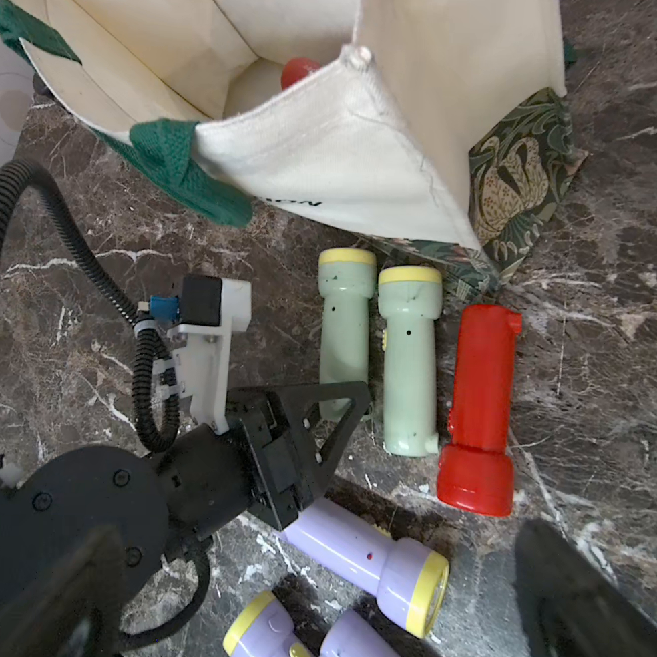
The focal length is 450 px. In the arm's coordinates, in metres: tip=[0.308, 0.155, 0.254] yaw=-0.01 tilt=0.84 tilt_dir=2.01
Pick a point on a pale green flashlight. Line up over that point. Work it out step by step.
Pale green flashlight: pixel (342, 324)
Spot straight below the gripper: (469, 471)
Gap right in the picture: about -0.083 m
Gap up in the picture: about 0.091 m
Picture right, in the arm's axes = (cos(yaw), sin(yaw)) = (cos(-0.01), sin(-0.01)) = (1.000, -0.010)
Picture up, in the arm's axes = (-sin(yaw), cos(yaw)) = (0.010, 1.000)
Move = gap right * picture right + gap up * picture up = -0.083 * (1.000, -0.010) + 0.091 * (0.010, 1.000) = (-0.082, 0.092) m
Goal = tip + move = (0.308, 0.155) + (-0.082, 0.092) = (0.226, 0.247) m
Distance to move = sqrt((-0.082)^2 + 0.092^2) = 0.123 m
Already lined up (within 0.02 m)? 0.123 >= 0.02, so no
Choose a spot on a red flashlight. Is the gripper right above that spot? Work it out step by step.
Red flashlight: pixel (478, 401)
Spot straight below the gripper: (469, 471)
Gap right in the picture: about 0.008 m
Gap up in the picture: about 0.038 m
Picture right, in the arm's axes = (cos(yaw), sin(yaw)) = (cos(-0.01), sin(-0.01)) = (1.000, -0.010)
Picture up, in the arm's axes = (-sin(yaw), cos(yaw)) = (0.010, 1.000)
Move = gap right * picture right + gap up * picture up = 0.008 * (1.000, -0.010) + 0.038 * (0.010, 1.000) = (0.008, 0.038) m
Goal = tip + move = (0.308, 0.155) + (0.008, 0.038) = (0.316, 0.193) m
Distance to move = sqrt(0.008^2 + 0.038^2) = 0.039 m
Lined up (within 0.02 m)? 0.039 >= 0.02, so no
